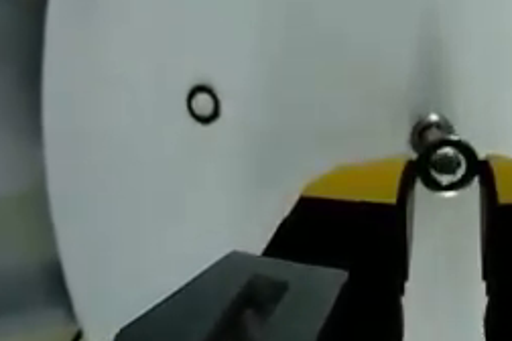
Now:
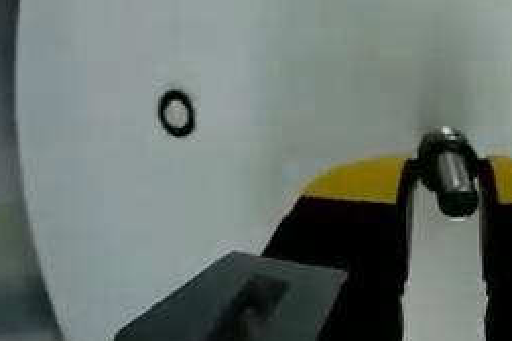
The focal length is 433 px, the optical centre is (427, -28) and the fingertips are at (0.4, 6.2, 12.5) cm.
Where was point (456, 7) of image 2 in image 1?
[446, 22]
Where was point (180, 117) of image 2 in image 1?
[206, 107]
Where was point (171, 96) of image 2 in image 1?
[198, 89]
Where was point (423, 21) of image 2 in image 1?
[418, 33]
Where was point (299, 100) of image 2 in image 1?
[309, 95]
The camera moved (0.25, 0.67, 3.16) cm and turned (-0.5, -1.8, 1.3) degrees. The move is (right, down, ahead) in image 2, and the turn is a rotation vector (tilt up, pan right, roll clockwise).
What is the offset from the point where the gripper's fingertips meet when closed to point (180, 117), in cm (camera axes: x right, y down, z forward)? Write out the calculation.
Same point in image 1: (206, 107)
Lens distortion: too large to triangulate
Depth ≈ 14.5 cm
Right of the camera ≈ -9.8 cm
Down from the camera ≈ 5.8 cm
Offset = (right, down, depth) − fingertips = (-9.8, 5.8, 14.5) − (0.4, 6.2, 12.5) = (-10.2, -0.4, 2.0) cm
Is that point where the fingertips would close? no
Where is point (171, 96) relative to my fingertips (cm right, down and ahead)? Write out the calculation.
Same point in image 1: (198, 89)
Lens distortion: too large to triangulate
Depth ≈ 14.7 cm
Right of the camera ≈ -10.3 cm
Down from the camera ≈ 5.0 cm
Offset = (right, down, depth) − fingertips = (-10.3, 5.0, 14.7) − (0.4, 6.2, 12.5) = (-10.7, -1.2, 2.2) cm
Is that point where the fingertips would close? no
